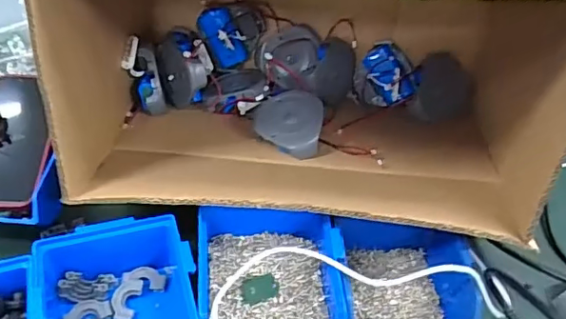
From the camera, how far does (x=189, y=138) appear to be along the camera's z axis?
0.60 meters

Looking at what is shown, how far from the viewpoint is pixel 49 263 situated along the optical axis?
17.66 inches

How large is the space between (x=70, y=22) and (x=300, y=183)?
0.830ft

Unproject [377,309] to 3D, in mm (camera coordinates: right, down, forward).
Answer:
(84, 134, 474)

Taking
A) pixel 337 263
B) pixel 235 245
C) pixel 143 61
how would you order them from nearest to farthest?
pixel 337 263 → pixel 235 245 → pixel 143 61

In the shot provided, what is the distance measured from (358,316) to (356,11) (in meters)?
0.37

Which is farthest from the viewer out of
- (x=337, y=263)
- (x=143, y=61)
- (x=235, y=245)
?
(x=143, y=61)

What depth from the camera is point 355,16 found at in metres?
0.67

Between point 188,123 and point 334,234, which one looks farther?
point 188,123

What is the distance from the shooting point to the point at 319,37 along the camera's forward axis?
0.66 m

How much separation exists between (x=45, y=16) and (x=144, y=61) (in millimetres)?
202

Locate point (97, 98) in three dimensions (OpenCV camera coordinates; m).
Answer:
(-0.176, -0.057, 0.512)

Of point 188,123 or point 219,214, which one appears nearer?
point 219,214

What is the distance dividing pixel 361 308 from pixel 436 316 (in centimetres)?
6.6

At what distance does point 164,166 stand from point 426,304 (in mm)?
287

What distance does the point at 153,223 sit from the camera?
1.531ft

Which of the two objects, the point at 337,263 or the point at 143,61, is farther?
the point at 143,61

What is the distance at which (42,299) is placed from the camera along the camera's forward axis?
15.71 inches

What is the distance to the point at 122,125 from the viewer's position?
597 mm

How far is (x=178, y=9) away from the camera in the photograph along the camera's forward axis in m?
0.67

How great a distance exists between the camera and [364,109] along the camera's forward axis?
67.7 cm

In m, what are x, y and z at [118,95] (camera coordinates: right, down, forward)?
(-0.180, -0.069, 0.592)

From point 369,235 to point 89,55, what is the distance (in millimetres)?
313
